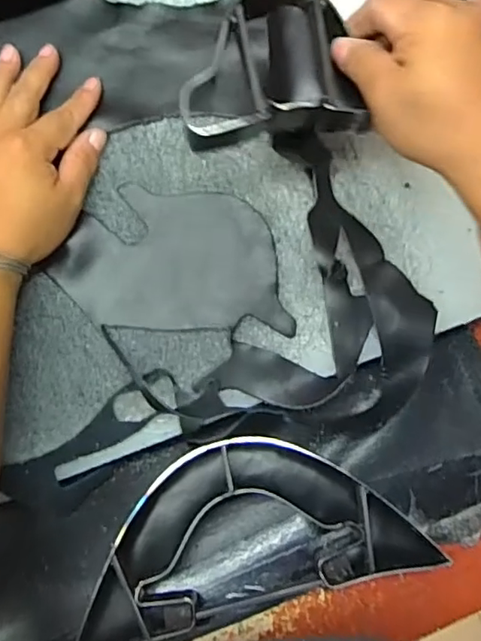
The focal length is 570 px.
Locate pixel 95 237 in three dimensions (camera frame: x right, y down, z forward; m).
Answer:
(-0.104, -0.060, 0.415)

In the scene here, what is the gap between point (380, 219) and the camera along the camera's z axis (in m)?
0.435

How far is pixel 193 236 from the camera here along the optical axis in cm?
41.8

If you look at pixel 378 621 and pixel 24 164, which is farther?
pixel 378 621

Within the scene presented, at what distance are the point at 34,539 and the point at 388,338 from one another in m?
0.304

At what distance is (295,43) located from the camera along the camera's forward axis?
0.371 m

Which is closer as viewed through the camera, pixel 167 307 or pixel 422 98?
pixel 422 98

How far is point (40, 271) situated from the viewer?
0.409m

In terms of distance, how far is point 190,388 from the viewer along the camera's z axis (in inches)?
16.29

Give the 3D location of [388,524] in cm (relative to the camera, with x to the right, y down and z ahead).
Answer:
(11.1, 15.4, 42.8)

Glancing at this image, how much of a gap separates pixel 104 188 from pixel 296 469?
10.00 inches

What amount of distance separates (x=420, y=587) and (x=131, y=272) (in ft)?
1.070

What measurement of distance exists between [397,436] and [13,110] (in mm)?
366

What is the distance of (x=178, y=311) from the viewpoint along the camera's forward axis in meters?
0.417

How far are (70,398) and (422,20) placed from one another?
0.319 m

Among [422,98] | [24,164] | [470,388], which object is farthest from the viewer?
[470,388]

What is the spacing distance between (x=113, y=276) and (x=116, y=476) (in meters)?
0.154

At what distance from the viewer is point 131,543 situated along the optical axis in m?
0.428

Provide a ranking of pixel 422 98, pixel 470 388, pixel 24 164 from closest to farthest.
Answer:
pixel 422 98 → pixel 24 164 → pixel 470 388

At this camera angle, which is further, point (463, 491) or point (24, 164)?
point (463, 491)

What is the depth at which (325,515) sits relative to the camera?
0.434 metres

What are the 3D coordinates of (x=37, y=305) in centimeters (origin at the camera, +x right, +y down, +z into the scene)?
(-14.4, -1.1, 41.0)

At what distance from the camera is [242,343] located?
1.378 ft
